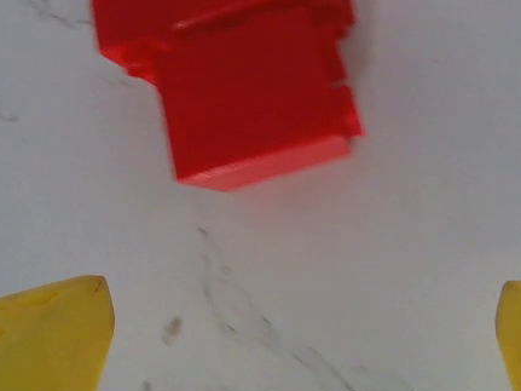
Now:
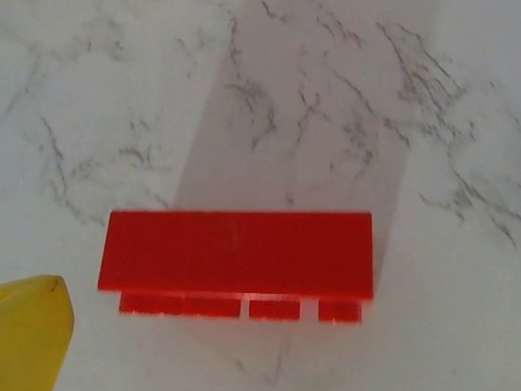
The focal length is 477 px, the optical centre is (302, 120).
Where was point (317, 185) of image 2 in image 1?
out of view
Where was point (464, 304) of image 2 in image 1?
[436, 3]
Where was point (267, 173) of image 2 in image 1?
out of view
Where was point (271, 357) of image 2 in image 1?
hidden
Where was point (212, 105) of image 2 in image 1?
out of view
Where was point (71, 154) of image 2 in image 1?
out of view
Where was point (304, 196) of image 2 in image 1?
out of view
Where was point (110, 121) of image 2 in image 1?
out of view
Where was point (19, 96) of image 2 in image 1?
out of view
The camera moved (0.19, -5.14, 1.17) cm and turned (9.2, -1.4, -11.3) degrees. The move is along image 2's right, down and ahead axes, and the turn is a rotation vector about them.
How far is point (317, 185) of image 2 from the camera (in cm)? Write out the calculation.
In image 1: out of view, so can't triangulate
Depth by eye ≈ 14.4 cm
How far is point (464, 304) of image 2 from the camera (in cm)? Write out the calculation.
In image 1: (436, 3)
Lens distortion: small
Without the rotation = (436, 3) rotated by (-9.2, 1.4, 11.3) degrees = (458, 110)
Disparity in y = 110 − 304 = -194 px
Pixels from centre = 110 − 120 = -10 px
Depth = (focal length × move down − pixels from centre × move ahead) ÷ disparity = (477 × (-5.14) − (-10) × 1.17) ÷ (-194) = (-2451.78 − (-11.7)) ÷ (-194) = -2440.08 ÷ (-194) = 12.6 cm
